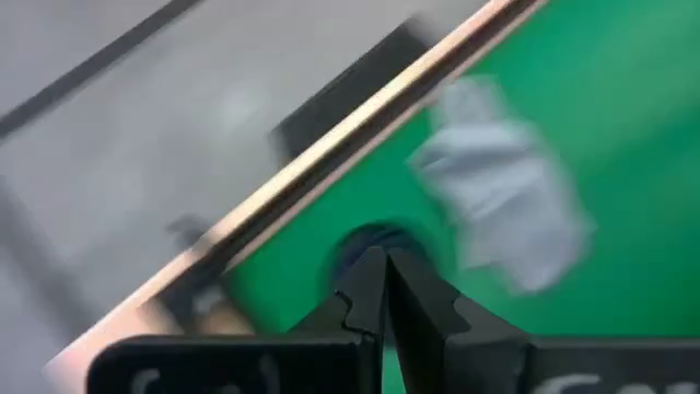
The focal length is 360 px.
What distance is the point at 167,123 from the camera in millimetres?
1401

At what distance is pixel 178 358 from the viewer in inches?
1.37

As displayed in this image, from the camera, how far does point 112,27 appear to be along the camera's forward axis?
1482 mm

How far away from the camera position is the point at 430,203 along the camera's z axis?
0.471m

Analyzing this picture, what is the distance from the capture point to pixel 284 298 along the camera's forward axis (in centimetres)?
44.5

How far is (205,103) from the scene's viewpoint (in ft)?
4.665

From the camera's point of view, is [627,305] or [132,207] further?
[132,207]

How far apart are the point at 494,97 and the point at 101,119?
1.528 meters

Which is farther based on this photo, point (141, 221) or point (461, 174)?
point (141, 221)

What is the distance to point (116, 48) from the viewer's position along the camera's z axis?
4.881 ft

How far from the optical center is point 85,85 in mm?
1449

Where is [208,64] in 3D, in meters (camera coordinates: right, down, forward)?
(-0.605, -0.570, 1.472)

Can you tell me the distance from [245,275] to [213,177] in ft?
3.213

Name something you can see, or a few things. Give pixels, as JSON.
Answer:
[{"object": "tumbler", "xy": [366, 243]}]

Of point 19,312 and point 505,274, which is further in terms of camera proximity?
point 19,312

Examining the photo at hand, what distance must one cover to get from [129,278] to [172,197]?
0.319m

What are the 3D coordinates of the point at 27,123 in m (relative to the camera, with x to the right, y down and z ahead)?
(-1.302, -0.309, 1.403)

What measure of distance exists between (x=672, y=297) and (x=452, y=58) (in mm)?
423
